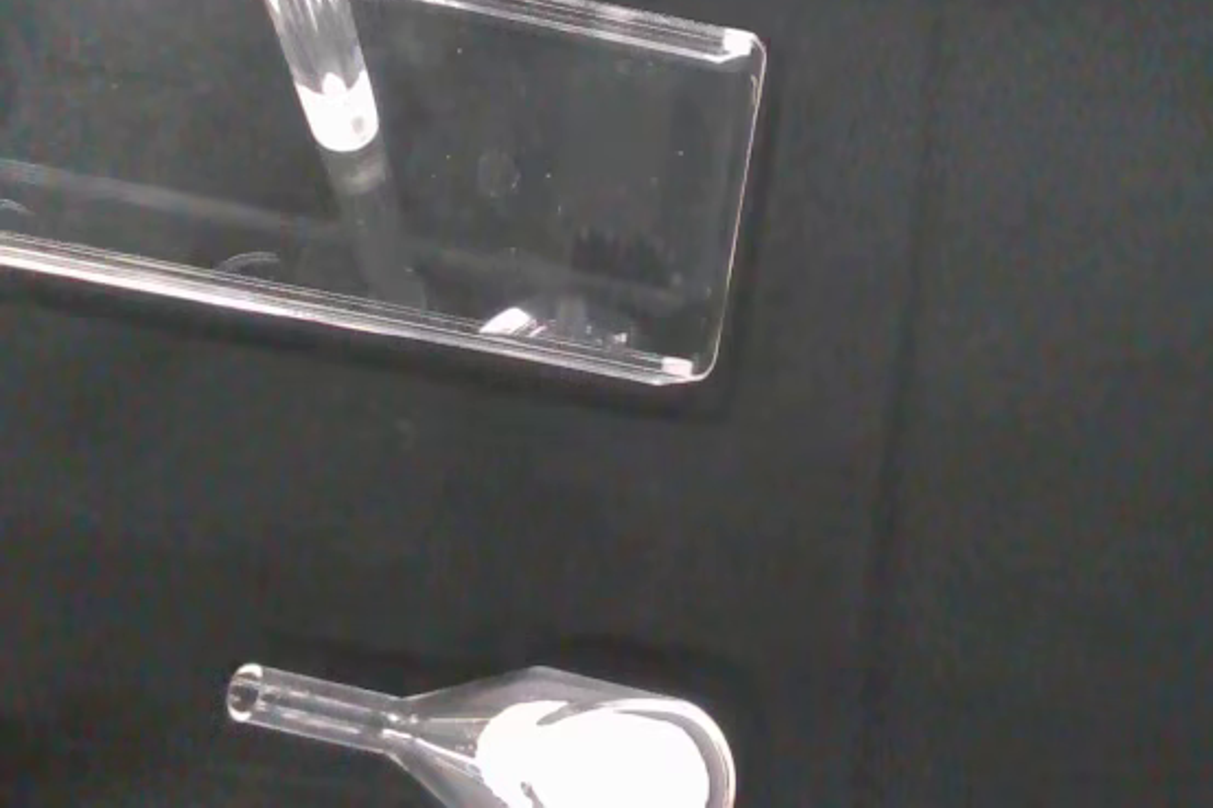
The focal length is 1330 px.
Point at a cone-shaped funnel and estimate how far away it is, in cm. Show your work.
Position in the image: (533, 736)
Endpoints: (295, 734), (722, 741)
Apparent size = sqrt((722 - 295)^2 + (741 - 734)^2) = 427 px
True size: about 8.9 cm
Distance = focal length * true size / apparent size = 1330 * 8.9 / 427 = 27.7 cm
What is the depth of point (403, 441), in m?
0.311
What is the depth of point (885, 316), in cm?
33.8
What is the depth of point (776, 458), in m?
0.321
